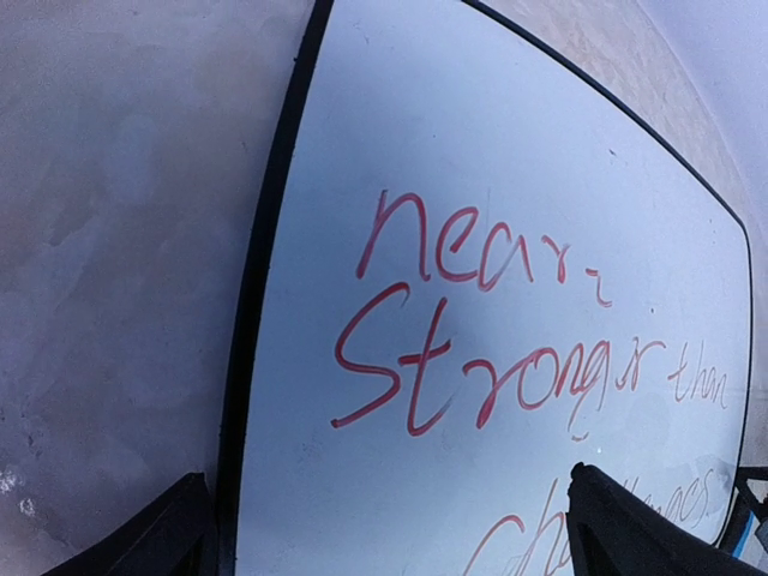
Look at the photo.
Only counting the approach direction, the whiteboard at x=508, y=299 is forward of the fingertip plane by 6.4 centimeters.
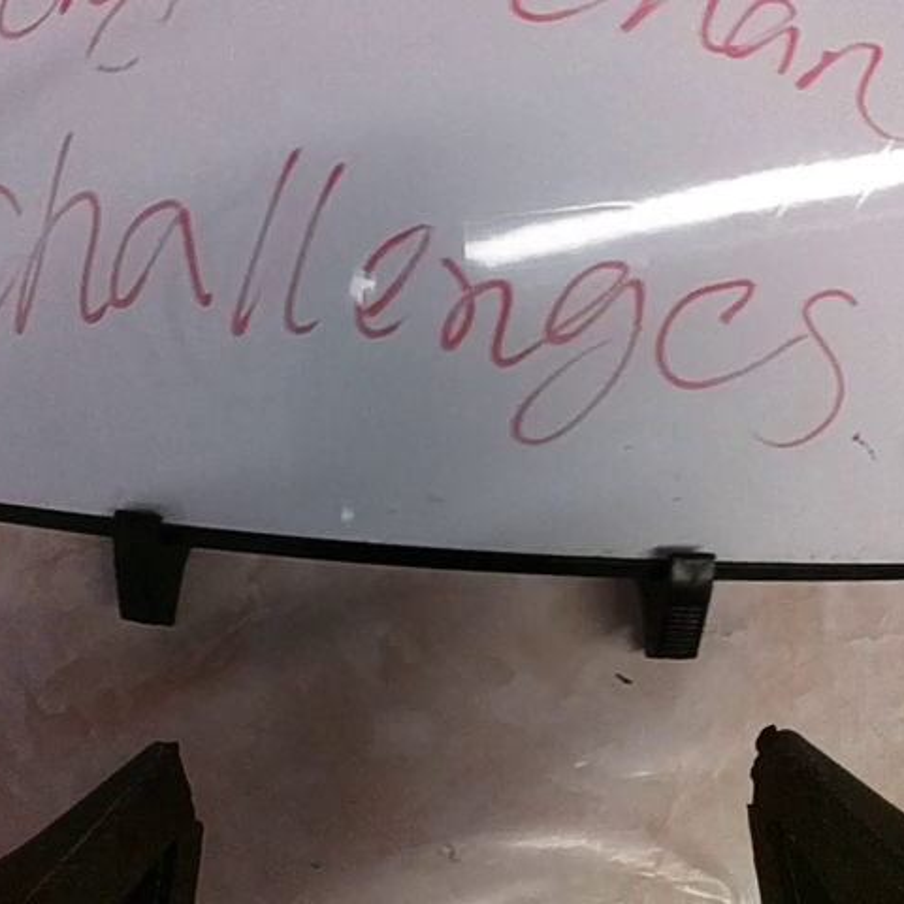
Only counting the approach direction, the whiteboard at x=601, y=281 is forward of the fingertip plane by 9.1 centimeters.
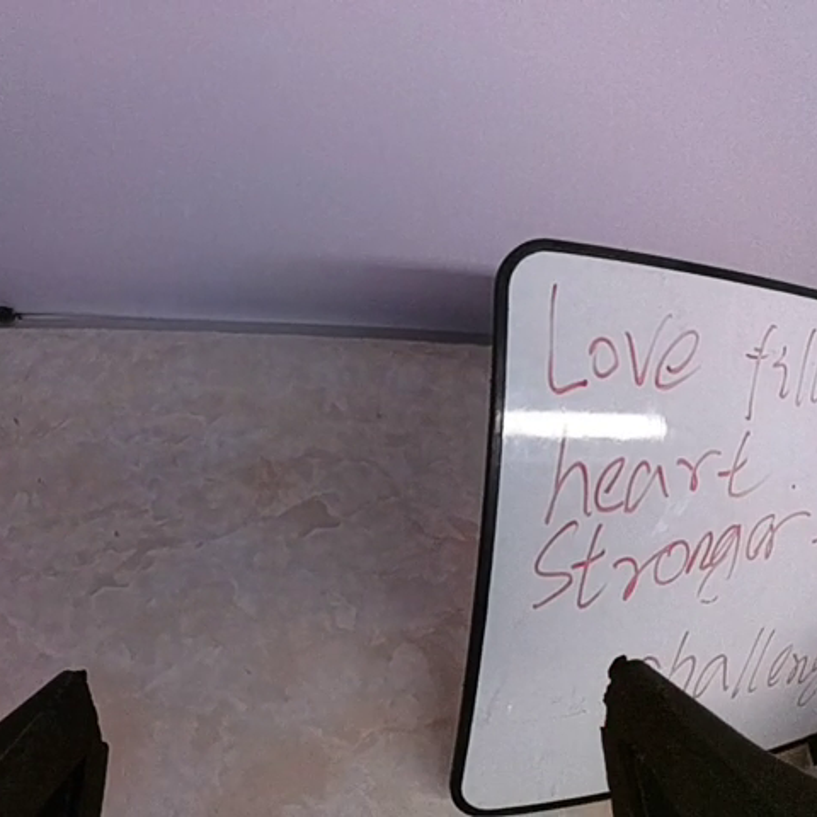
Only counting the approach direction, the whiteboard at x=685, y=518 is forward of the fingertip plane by 15.3 centimeters.
